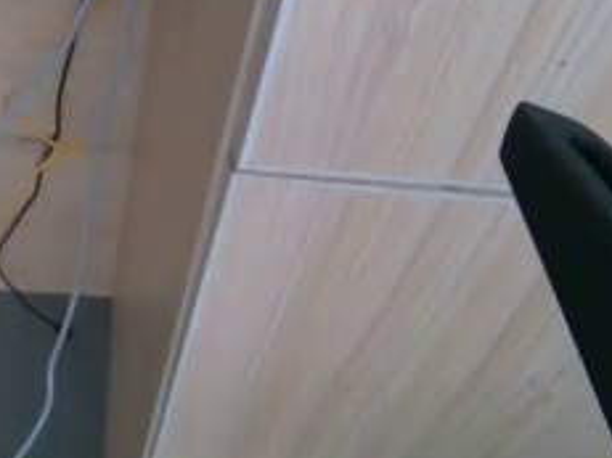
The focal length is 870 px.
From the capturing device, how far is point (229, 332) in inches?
20.64

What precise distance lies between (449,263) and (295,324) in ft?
0.31

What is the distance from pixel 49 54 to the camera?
88.1 centimetres

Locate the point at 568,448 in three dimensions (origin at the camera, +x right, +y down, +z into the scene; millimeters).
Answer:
(169, 147, 657)

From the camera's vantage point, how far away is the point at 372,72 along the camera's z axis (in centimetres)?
37.0

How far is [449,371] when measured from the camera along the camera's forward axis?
0.58 m

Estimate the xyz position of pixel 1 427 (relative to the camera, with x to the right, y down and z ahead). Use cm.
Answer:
(-38.7, 25.6, 108.1)

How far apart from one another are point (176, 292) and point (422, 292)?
14.4cm

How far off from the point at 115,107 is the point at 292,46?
637 mm

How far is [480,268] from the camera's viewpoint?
1.648 feet

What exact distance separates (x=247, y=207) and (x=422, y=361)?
0.19 meters

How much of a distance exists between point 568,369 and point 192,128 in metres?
0.28

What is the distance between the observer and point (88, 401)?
113.0 centimetres

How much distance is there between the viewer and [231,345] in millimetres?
536

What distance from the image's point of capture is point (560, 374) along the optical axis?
0.59 metres

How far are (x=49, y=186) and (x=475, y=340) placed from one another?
2.134 ft

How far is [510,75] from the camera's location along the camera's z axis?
0.38 metres

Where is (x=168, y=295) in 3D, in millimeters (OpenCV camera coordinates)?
(-91, 44, 569)

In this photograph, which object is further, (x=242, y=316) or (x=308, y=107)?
(x=242, y=316)
